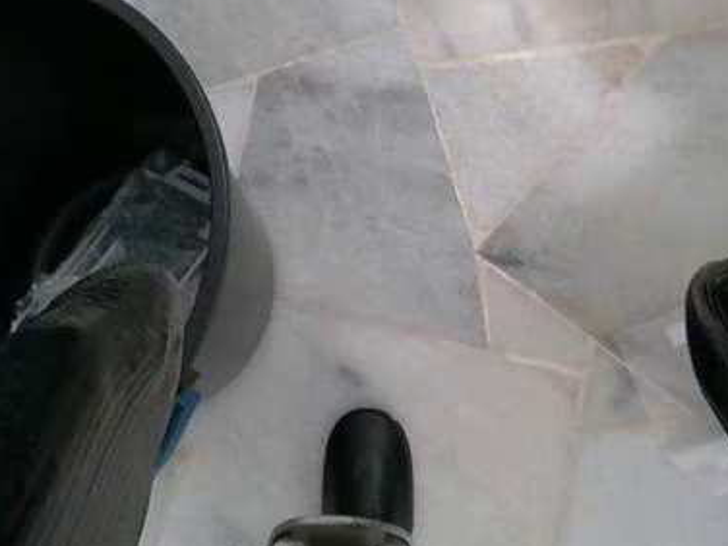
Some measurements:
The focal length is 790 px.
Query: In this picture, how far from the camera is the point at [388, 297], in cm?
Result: 65.3 cm
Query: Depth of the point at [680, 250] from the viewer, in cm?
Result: 64.5 cm
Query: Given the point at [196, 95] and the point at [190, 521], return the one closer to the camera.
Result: the point at [196, 95]
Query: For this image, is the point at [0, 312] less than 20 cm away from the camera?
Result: no
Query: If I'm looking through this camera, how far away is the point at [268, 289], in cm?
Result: 64.9 cm
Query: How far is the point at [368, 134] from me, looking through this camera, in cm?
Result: 66.2 cm
